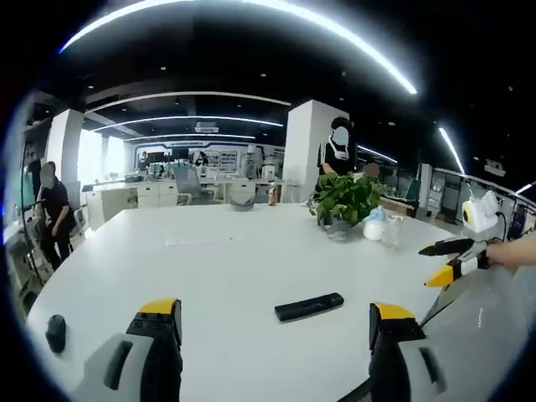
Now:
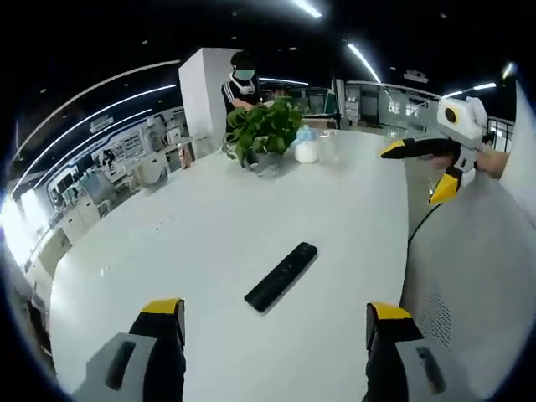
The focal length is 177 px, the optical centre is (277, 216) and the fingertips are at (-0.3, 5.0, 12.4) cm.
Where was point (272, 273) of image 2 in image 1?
[302, 302]
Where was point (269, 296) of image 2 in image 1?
[292, 315]
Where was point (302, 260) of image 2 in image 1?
[330, 304]
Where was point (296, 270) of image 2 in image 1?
[321, 308]
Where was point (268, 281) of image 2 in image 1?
[296, 306]
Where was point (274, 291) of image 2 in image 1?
[298, 313]
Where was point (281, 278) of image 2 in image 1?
[308, 308]
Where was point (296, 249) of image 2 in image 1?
[328, 295]
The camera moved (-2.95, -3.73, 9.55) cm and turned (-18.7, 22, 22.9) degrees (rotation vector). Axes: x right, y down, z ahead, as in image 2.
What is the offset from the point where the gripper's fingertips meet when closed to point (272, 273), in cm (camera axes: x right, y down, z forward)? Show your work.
Same point in image 1: (302, 302)
Lens distortion: too large to triangulate
Depth ≈ 27.3 cm
Right of the camera ≈ -0.9 cm
Down from the camera ≈ 9.1 cm
Offset = (right, down, depth) - fingertips = (-0.9, 9.1, 27.3) - (-0.3, 5.0, 12.4) = (-0.6, 4.1, 14.9) cm
Would closing now pinch that exact spot? no
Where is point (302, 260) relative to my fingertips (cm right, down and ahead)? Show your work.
Same point in image 1: (330, 304)
Lens distortion: too large to triangulate
Depth ≈ 28.7 cm
Right of the camera ≈ 4.2 cm
Down from the camera ≈ 7.3 cm
Offset = (right, down, depth) - fingertips = (4.2, 7.3, 28.7) - (-0.3, 5.0, 12.4) = (4.5, 2.3, 16.3) cm
Would closing now pinch that exact spot? no
